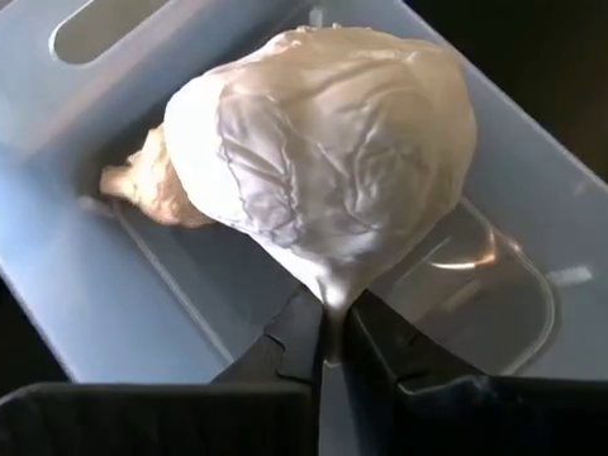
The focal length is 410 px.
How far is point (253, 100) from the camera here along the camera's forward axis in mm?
77

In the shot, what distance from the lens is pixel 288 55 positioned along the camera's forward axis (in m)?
0.083

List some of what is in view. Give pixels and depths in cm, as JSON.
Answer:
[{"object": "garlic bulb", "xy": [323, 141], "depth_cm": 7.7}]

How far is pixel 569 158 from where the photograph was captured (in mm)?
177

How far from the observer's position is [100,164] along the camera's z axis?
160mm

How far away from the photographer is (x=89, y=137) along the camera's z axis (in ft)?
0.497

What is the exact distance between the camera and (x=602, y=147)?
0.584 feet

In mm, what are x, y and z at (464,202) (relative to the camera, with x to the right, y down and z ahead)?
(68, -11, 175)

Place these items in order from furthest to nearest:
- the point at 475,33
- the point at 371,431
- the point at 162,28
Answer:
the point at 475,33, the point at 162,28, the point at 371,431

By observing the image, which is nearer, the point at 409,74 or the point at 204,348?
the point at 409,74

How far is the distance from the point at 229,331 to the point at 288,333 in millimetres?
101

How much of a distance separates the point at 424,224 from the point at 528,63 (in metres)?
0.149

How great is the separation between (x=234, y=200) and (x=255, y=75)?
25mm

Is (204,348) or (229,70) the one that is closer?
(229,70)

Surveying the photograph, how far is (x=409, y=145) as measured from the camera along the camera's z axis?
0.077 m

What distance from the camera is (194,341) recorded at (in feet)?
0.539

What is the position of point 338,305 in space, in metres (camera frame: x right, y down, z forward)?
(0.007, 0.017, 0.088)

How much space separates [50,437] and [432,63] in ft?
0.275
